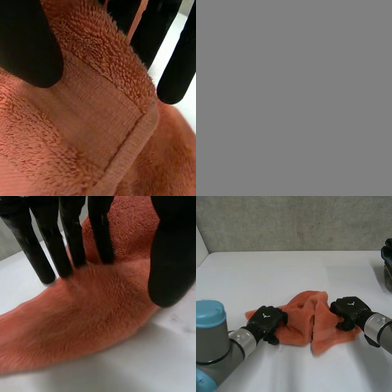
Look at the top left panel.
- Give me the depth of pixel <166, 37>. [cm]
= 43.3
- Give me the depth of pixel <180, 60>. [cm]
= 12.6
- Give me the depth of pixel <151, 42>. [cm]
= 14.2
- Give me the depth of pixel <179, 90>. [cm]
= 13.0
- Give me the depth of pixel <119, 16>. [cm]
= 14.1
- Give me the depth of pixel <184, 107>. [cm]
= 25.2
